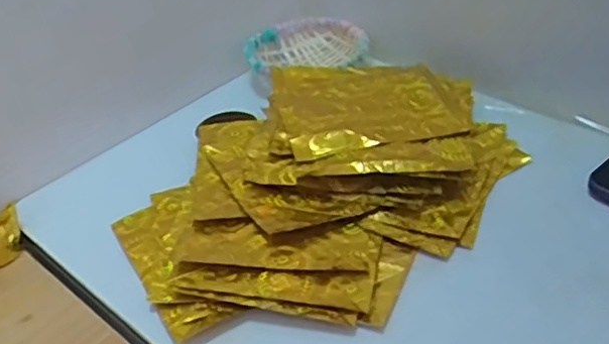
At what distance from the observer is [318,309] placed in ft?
1.329

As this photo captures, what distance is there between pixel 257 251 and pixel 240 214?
46mm

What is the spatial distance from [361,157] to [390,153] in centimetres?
2.3

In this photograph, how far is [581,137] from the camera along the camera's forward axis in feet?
1.792

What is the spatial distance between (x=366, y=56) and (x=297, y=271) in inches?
12.12

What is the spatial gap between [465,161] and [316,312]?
0.173m

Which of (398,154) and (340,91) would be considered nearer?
(398,154)

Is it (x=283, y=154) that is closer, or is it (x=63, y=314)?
(x=63, y=314)

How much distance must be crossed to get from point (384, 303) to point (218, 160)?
20.4 centimetres

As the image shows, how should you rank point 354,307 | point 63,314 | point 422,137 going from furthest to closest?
point 422,137, point 63,314, point 354,307

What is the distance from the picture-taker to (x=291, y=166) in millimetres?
499

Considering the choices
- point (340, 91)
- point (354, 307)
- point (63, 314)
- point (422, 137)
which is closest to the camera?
point (354, 307)

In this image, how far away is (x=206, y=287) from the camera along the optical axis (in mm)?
424

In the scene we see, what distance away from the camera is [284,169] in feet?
1.650

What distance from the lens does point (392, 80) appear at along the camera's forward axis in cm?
57.2

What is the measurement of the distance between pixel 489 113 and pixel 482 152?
7.2 cm

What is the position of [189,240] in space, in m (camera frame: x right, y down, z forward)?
(-0.084, 0.050, 0.462)

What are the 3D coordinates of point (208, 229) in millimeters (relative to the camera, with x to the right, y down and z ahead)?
(-72, 43, 472)

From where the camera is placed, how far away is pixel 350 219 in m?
0.470

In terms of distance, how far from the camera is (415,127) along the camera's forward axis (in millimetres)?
515

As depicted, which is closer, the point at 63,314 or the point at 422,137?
the point at 63,314

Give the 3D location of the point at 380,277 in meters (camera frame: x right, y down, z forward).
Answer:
(0.052, 0.073, 0.431)

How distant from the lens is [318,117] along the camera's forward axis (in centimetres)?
52.3
